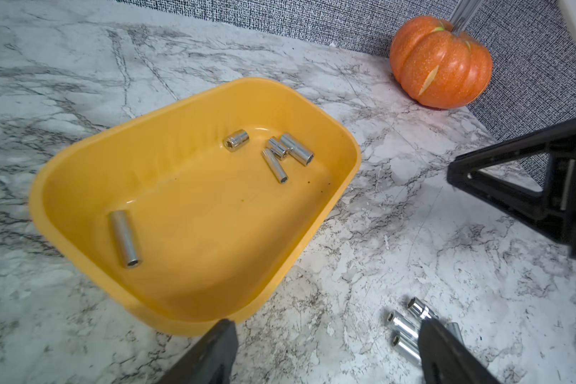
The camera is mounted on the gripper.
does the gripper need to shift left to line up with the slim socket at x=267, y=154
Yes

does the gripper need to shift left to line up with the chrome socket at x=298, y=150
Yes

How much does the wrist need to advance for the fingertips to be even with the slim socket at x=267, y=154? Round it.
~20 cm

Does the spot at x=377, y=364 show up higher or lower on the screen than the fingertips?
Lower

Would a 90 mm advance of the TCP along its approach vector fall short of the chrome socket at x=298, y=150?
Yes

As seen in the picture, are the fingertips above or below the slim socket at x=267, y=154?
Below

